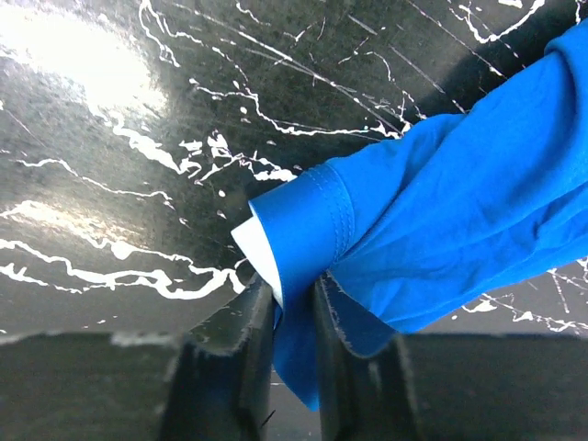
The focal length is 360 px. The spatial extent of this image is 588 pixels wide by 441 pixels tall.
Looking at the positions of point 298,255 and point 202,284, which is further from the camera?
point 202,284

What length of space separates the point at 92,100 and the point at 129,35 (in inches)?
0.94

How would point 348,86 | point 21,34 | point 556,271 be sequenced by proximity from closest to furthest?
point 21,34 → point 348,86 → point 556,271

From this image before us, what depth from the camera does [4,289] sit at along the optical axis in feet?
0.425

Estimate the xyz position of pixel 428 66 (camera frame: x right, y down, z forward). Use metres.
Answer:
(0.051, -0.061, 0.139)

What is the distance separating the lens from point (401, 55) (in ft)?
0.442

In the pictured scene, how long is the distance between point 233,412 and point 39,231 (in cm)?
10.7

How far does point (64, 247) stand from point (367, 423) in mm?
123

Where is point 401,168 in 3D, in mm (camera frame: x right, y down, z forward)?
(38, -20, 130)

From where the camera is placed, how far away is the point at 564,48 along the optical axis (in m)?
0.125

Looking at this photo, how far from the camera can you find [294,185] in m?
0.123

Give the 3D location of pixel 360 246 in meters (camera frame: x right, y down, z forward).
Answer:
(0.023, 0.008, 0.133)

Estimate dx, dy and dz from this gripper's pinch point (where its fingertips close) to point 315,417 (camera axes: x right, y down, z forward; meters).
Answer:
(0.011, 0.085, 0.044)

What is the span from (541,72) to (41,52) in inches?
6.52

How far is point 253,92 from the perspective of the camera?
126 mm

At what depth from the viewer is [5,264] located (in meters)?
0.127

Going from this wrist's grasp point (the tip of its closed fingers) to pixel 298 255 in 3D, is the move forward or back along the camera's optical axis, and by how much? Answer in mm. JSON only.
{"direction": "back", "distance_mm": 34}

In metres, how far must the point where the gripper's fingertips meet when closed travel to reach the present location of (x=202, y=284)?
0.038

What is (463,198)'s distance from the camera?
0.136 meters

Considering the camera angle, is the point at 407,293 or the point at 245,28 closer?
the point at 245,28

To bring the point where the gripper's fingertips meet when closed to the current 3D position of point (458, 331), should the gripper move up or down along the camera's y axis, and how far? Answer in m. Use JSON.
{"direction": "down", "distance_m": 0.040}

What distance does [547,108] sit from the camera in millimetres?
129

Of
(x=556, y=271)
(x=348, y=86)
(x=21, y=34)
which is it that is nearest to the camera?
(x=21, y=34)

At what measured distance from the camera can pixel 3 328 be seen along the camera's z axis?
13.4cm

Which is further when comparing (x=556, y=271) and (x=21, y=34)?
(x=556, y=271)

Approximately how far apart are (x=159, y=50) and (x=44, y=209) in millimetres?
67

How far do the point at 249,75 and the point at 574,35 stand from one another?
116 mm
